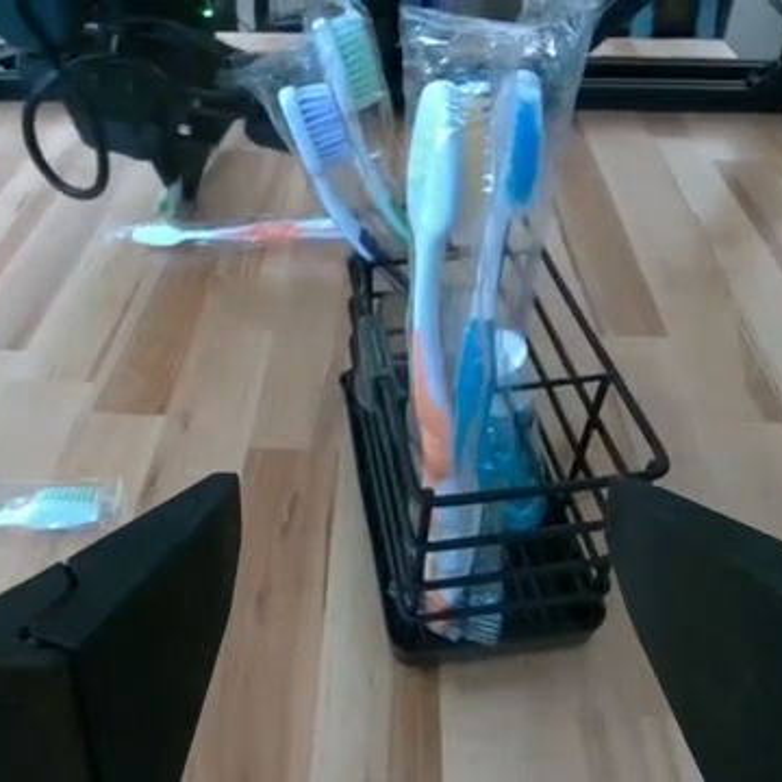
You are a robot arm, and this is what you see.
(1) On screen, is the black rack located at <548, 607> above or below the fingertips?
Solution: Below.
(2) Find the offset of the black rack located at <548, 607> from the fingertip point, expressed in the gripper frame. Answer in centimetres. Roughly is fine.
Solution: right 6; down 11; forward 12
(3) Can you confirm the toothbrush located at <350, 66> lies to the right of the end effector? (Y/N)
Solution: N.
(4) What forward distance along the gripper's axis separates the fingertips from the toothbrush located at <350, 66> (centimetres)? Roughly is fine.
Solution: 14
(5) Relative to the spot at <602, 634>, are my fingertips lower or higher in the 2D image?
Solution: Higher.
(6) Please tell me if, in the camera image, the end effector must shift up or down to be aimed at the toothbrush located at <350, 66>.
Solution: up
